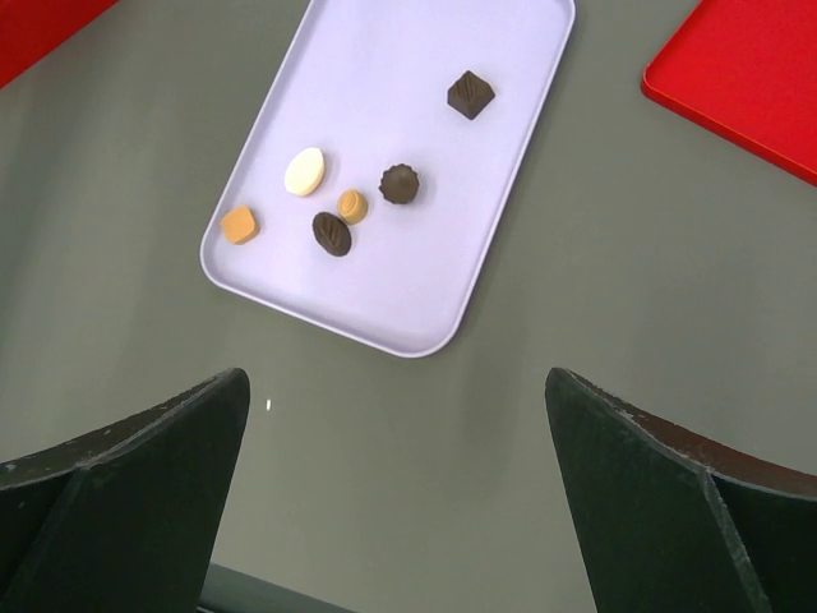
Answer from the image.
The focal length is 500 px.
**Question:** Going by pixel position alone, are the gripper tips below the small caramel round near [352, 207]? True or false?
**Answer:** True.

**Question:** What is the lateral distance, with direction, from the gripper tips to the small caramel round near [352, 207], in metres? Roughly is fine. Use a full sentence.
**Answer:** The sideways correction needed to align the end effector with the small caramel round near [352, 207] is 0.04 metres to the left.

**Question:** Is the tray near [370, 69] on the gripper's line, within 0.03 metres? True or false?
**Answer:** false

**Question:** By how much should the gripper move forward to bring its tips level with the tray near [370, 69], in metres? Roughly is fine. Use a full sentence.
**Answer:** Moving straight along its axis, the tool tip reaches the level of the tray near [370, 69] after 0.33 metres.

